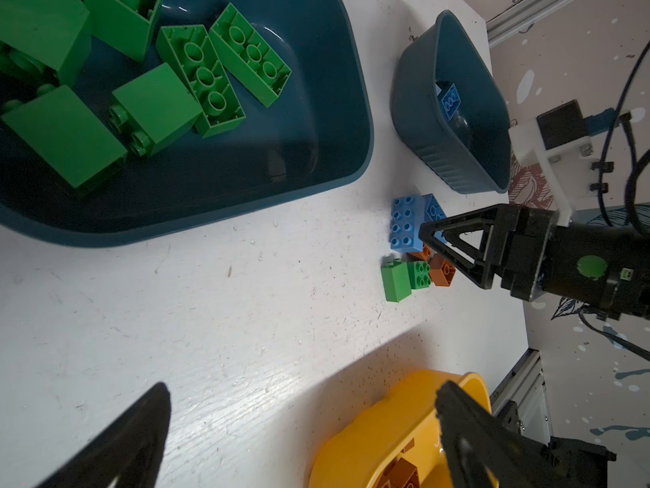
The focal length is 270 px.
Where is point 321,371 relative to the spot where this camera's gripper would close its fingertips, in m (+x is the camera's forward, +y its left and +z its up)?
(0.170, -0.004, -0.064)

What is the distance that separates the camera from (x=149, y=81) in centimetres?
14.9

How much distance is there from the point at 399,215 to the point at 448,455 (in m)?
0.276

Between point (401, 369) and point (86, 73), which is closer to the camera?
point (86, 73)

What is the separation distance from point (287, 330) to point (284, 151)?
15.1 centimetres

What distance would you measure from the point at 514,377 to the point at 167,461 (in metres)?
0.668

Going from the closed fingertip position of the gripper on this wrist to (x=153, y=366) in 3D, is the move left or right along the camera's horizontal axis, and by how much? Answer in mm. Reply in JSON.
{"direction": "left", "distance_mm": 104}

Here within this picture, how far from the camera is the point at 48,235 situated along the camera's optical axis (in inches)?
3.79

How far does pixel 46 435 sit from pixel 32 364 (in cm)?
3.7

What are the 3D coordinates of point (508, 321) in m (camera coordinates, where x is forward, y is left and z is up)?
(0.598, -0.373, -0.147)

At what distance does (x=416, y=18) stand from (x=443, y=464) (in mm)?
602

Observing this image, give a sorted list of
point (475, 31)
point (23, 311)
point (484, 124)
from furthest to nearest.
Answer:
point (475, 31) → point (484, 124) → point (23, 311)

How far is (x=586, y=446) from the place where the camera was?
41.2 centimetres

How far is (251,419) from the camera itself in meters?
0.215

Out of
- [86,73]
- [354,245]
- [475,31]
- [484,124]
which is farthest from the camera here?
[475,31]

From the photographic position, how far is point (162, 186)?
0.587 feet

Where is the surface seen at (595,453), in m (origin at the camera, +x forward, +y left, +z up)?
(0.400, -0.356, -0.259)

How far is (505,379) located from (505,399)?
2.26 inches

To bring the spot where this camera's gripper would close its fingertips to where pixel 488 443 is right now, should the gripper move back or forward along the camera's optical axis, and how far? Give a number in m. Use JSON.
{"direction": "back", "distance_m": 0.020}

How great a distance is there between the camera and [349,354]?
29.1 cm

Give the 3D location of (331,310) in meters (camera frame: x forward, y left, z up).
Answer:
(0.279, -0.005, -0.062)

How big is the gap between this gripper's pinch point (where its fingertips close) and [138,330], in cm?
13.3

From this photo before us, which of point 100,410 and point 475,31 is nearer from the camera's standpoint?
point 100,410

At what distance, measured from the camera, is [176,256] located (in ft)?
0.607

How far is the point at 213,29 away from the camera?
189mm

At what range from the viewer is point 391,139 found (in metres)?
0.369

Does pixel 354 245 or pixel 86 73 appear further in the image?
pixel 354 245
